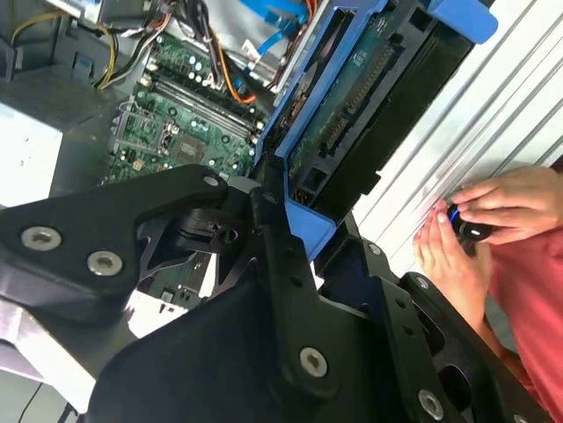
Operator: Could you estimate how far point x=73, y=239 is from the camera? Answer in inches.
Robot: Point x=73, y=239 sits about 2.8 in away.
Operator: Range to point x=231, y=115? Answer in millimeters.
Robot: Estimated at 440 mm.
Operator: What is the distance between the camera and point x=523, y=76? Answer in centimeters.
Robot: Looks like 42.9 cm.
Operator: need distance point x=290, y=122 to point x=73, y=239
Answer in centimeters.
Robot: Approximately 12.7 cm.
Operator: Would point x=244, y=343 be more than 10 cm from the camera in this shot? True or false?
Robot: false
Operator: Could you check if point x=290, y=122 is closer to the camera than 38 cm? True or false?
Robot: true
